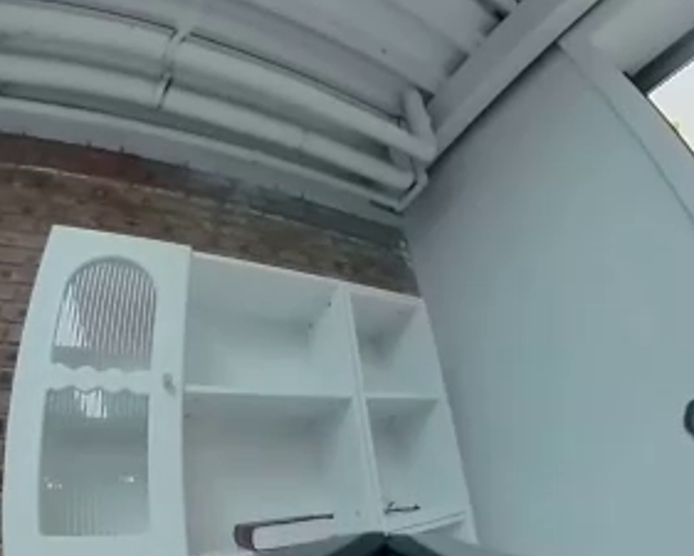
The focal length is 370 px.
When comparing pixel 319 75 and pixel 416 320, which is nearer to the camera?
pixel 416 320

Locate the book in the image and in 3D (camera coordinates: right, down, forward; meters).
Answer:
(285, 527), at (-0.116, 0.429, 0.555)

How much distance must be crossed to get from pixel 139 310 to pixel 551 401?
1111mm

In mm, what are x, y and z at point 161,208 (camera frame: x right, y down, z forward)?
(-616, -243, 1206)

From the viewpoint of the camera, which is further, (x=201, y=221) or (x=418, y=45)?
(x=418, y=45)

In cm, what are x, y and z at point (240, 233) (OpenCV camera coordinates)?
(-37.3, -16.1, 131.4)

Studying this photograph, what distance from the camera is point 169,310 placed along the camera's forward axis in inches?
28.06

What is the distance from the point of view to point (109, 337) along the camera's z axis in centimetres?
63.2

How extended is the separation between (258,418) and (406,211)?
1259 millimetres

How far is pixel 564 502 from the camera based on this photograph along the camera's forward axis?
84.7 cm

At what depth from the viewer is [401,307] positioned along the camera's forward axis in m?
1.112

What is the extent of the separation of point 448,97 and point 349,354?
1195mm

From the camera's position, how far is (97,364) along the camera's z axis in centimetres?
59.3

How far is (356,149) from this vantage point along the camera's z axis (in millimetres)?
1421

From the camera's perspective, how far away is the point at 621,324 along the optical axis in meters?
0.863

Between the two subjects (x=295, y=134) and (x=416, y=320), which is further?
(x=295, y=134)

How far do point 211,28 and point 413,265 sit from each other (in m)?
1.239

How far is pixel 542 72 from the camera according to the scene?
1253 mm
